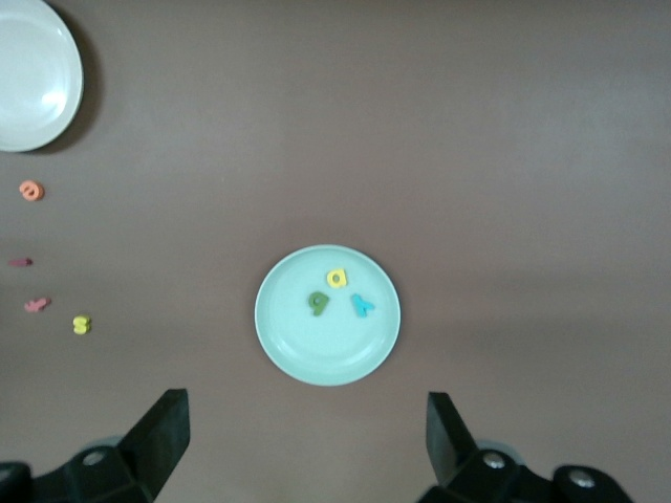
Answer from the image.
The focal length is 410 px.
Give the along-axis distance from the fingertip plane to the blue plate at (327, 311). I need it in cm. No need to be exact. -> About 40 centimeters.
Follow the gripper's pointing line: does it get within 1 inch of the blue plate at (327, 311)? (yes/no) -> No.
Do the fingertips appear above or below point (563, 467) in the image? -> Above.
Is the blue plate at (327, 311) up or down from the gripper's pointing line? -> Down.
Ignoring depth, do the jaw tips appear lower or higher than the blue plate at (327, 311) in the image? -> Lower.
